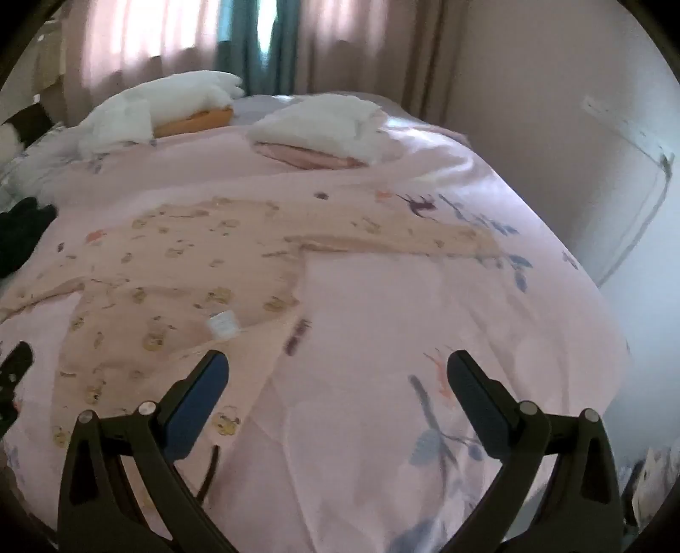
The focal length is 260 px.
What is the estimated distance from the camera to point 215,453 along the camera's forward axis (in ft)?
0.52

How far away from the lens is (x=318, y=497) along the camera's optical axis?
0.488 feet

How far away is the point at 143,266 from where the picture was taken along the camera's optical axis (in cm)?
30.5

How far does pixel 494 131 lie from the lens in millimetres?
1034

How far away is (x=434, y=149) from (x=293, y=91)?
2.887ft

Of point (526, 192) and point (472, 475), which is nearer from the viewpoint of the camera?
point (472, 475)

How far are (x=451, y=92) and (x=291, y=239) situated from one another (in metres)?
1.55

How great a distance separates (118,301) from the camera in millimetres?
254

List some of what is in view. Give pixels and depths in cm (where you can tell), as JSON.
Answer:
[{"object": "bedspread", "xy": [403, 319], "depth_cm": 28.6}, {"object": "wall", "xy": [595, 128]}, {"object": "garment", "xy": [178, 272], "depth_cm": 30.4}]

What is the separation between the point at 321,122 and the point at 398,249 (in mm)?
339

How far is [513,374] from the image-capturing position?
23.8cm

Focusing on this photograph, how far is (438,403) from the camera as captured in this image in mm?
215

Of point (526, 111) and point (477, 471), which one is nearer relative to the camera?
point (477, 471)

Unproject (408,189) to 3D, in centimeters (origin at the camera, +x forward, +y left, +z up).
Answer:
(52.2, -14.5, 18.7)

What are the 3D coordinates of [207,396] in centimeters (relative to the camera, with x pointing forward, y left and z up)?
(8.3, 5.0, -4.5)

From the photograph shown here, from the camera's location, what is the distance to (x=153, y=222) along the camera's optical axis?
1.240 feet

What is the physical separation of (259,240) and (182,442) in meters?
0.33

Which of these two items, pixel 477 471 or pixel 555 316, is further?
pixel 555 316
